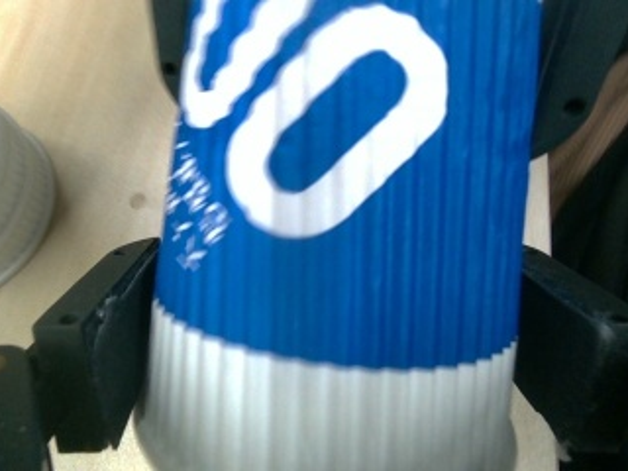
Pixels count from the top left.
pixel [320, 411] depth value = 5.1 centimetres
range to pixel [34, 144] = 15.0 centimetres
camera-to-pixel [150, 128] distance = 16.6 centimetres
d(pixel [503, 379], pixel [34, 144]) = 16.7 centimetres
distance pixel [519, 275] to pixel [22, 167] = 14.9 centimetres
depth at pixel [161, 144] = 16.4 centimetres
spatial distance pixel [150, 128] to pixel [161, 144] = 0.9 centimetres
pixel [503, 379] depth estimate = 6.3 centimetres
